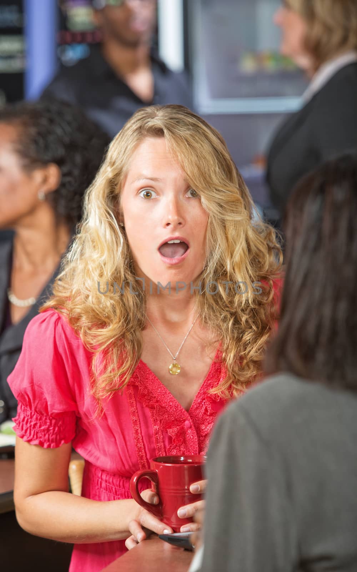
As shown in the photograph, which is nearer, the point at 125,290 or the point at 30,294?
the point at 125,290

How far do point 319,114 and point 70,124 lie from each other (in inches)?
32.5

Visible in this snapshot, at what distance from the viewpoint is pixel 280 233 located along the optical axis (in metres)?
3.15

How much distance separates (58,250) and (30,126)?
419 millimetres

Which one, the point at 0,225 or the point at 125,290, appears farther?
the point at 0,225

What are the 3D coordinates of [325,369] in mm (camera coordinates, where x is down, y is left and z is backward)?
(88, -155, -1398)

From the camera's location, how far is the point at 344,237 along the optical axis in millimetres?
1427

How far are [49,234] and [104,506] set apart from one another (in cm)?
212

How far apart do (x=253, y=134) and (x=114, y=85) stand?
1.43 metres

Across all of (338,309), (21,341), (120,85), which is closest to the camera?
(338,309)

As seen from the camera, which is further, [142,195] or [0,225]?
[0,225]

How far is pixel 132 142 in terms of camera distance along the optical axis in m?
2.61

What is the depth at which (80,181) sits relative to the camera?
4.39 m

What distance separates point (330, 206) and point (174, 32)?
19.5 ft

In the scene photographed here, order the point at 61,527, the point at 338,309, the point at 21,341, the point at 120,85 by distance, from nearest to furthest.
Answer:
the point at 338,309, the point at 61,527, the point at 21,341, the point at 120,85

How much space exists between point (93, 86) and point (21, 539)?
12.3 feet

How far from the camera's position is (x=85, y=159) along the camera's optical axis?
4.39 metres

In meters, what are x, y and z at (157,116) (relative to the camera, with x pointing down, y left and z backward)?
(-0.33, 0.04, -2.60)

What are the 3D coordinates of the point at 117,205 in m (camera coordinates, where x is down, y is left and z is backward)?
(-0.17, 0.13, -2.72)

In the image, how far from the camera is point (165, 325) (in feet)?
9.05

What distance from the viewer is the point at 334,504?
1.34 meters

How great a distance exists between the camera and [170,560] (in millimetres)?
1963

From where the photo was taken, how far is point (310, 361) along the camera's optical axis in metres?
1.42
